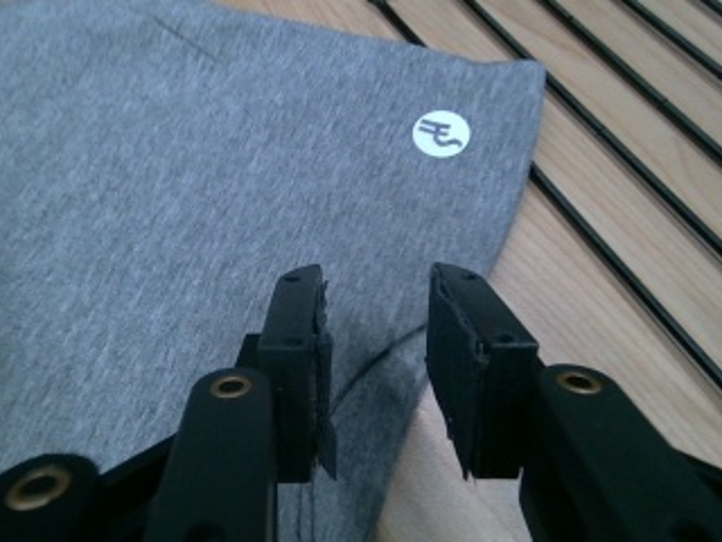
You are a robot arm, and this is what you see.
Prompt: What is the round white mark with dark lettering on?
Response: the grey fabric

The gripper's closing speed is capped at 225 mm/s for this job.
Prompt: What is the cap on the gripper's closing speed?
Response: The closing speed is capped at 225 mm/s.

Prompt: So how far away from us is the point at (48, 427) in this picture? In cm, please.
Response: 9.4 centimeters

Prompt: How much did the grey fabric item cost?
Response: I can't tell its price from the photo.

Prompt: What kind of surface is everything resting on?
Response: a light wooden surface

